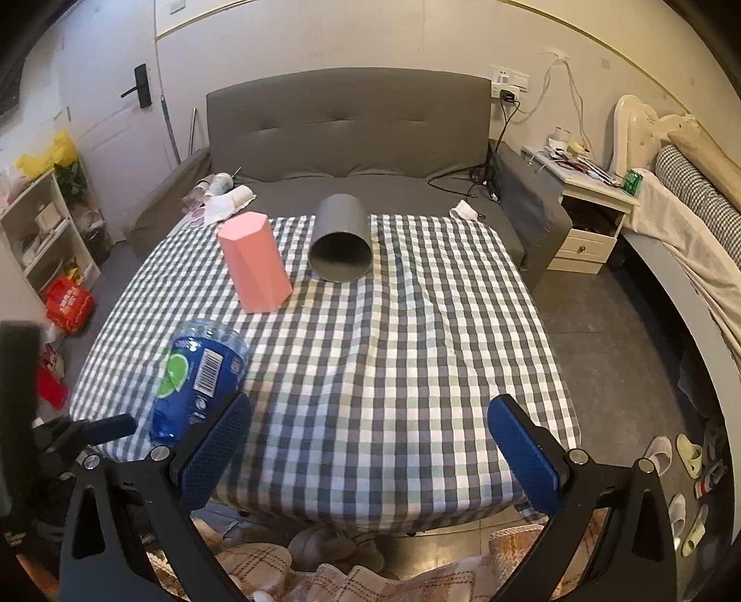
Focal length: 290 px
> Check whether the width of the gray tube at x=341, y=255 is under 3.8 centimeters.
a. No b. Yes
a.
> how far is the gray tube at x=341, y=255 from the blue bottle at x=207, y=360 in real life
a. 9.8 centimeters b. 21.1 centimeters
b.
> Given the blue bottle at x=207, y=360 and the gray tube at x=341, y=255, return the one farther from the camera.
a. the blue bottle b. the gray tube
b.
